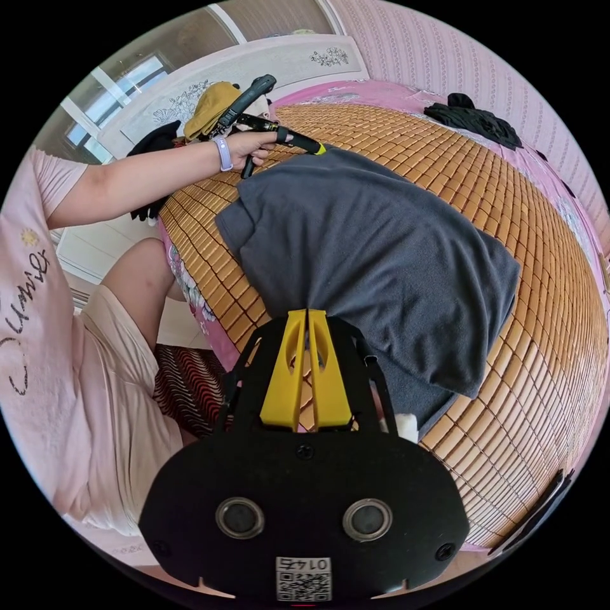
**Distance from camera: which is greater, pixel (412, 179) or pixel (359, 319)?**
pixel (412, 179)

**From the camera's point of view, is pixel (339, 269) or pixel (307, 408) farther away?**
pixel (339, 269)

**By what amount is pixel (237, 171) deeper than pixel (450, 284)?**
167 mm

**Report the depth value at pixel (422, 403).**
128 mm

